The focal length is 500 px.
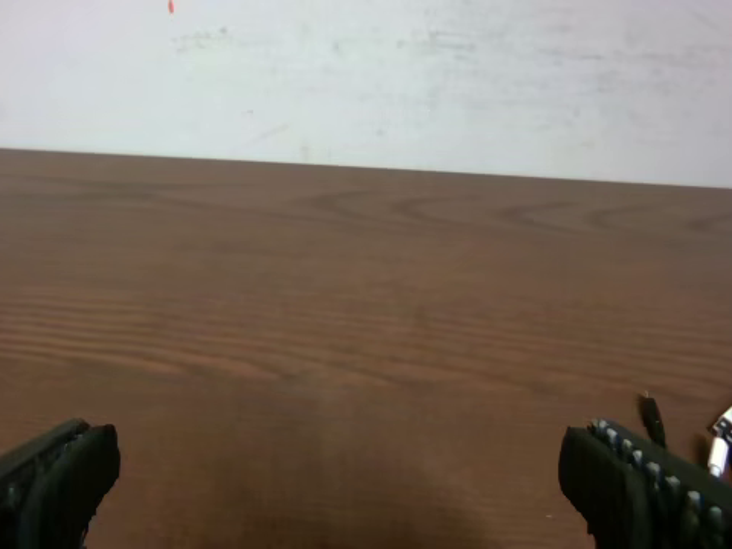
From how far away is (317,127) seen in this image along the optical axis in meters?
0.552

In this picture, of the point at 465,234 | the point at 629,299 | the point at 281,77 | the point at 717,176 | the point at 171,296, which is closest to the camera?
the point at 171,296

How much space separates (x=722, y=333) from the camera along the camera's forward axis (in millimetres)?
382

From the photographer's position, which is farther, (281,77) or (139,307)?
(281,77)

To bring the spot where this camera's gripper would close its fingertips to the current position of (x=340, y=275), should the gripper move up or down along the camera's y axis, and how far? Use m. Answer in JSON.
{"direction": "up", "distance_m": 0.033}

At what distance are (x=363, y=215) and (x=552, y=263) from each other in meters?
0.180

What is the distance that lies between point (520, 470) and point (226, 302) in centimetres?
23.0

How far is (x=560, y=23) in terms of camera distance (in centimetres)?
49.9

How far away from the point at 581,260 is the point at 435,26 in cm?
26.9

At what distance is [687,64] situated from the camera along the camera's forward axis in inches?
20.53

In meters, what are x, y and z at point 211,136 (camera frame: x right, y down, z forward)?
(-0.177, -0.158, 0.558)

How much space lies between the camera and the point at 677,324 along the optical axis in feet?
1.273

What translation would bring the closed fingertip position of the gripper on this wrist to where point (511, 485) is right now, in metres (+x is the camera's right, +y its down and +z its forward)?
(0.082, 0.078, 0.170)

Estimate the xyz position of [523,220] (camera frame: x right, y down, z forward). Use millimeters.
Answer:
(158, -54, 506)

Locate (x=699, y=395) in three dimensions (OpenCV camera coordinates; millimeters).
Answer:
(215, 79, 329)

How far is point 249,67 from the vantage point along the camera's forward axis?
0.516m

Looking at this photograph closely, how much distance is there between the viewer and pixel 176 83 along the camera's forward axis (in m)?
0.524

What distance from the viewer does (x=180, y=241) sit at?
1.421 feet

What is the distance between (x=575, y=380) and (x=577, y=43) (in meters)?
0.359

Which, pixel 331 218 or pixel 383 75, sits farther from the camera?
pixel 383 75

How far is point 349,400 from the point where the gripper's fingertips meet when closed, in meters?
0.213

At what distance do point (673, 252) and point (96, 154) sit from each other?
2.065ft

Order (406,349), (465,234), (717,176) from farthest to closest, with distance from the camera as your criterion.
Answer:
1. (717,176)
2. (465,234)
3. (406,349)

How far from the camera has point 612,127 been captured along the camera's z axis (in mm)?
555

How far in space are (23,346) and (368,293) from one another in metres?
0.244

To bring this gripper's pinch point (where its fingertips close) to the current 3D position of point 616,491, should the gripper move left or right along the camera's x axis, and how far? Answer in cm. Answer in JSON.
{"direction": "right", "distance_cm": 4.4}

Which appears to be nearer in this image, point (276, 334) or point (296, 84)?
point (276, 334)
